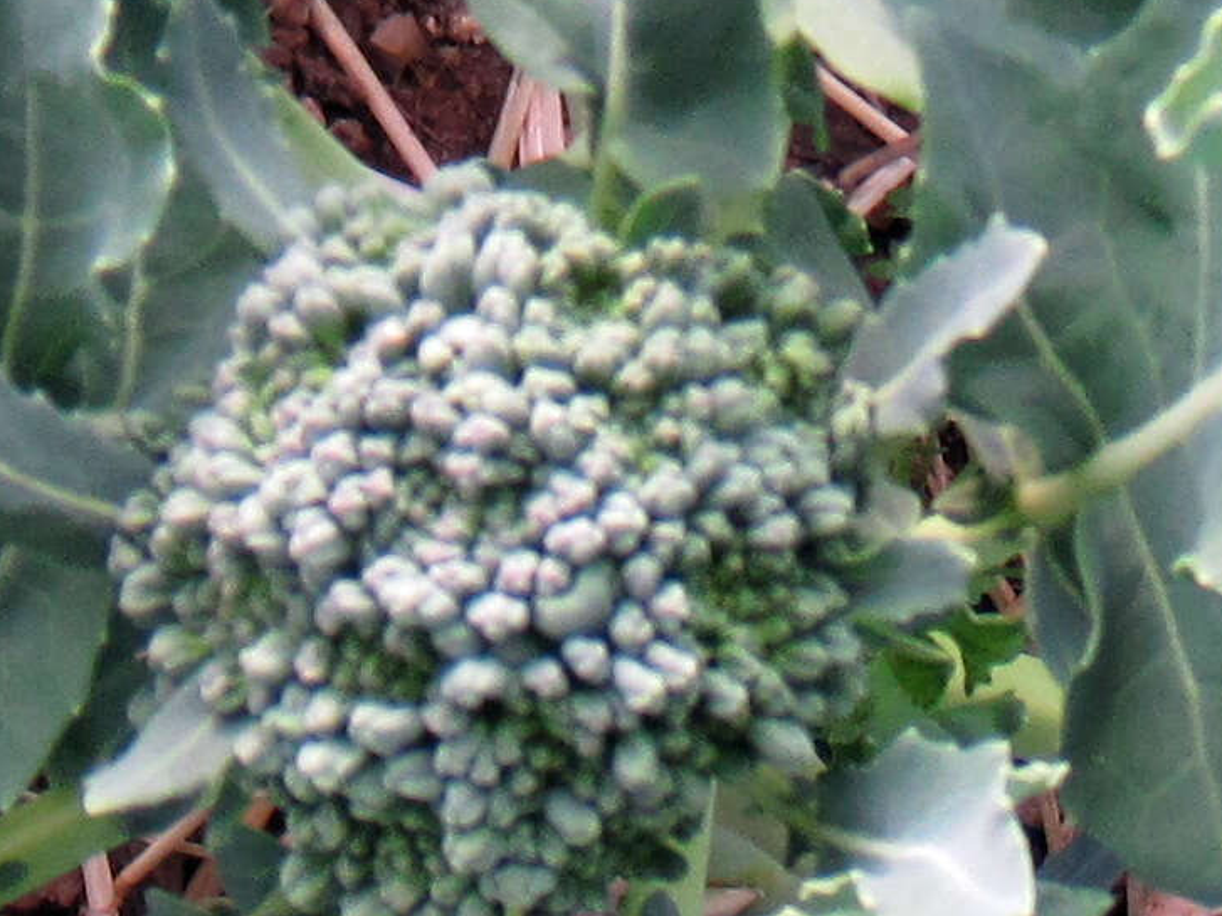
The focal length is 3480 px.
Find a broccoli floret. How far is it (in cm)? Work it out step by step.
Pixel: (506, 548)
Opposite edges: (274, 799), (762, 263)
Span in the image = sqrt((762 - 274)**2 + (799 - 263)**2) = 725 px
Actual span ~ 10.1 cm
Distance = focal length * actual span / span in the image = 3480 * 10.1 / 725 = 48.5 cm
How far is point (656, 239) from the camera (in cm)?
50.1
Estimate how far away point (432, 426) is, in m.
0.47
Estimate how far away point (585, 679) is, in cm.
47.4
